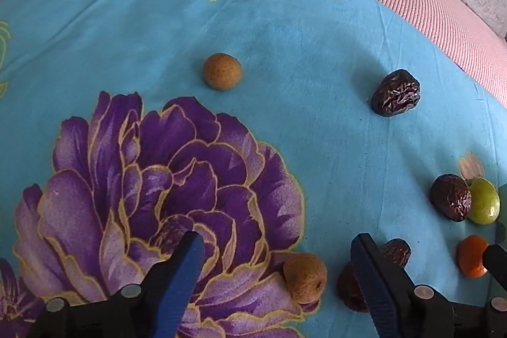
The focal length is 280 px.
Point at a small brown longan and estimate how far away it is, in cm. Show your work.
Position in the image: (221, 68)
Endpoints: (202, 71), (242, 71)
Apparent size = 242 - 202 = 40 px
Actual size ~ 2.6 cm
Depth = focal length * actual size / apparent size = 280 * 2.6 / 40 = 18.2 cm
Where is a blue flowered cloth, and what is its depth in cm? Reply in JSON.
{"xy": [70, 138], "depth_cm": 12.9}
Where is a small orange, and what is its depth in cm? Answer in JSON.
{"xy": [471, 249], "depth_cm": 17.9}
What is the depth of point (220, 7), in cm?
21.4
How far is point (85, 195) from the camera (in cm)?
12.3
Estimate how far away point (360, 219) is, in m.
0.174
